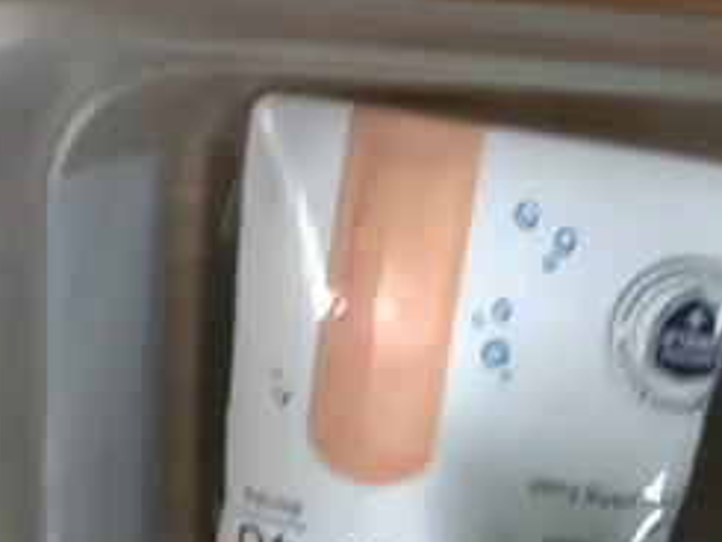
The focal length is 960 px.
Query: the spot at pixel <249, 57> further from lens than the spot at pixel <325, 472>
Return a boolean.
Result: True
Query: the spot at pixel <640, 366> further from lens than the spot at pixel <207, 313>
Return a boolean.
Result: False
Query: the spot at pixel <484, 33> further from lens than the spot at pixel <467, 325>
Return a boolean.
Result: True
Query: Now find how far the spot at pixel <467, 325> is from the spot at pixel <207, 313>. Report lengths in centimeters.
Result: Approx. 6.7 cm
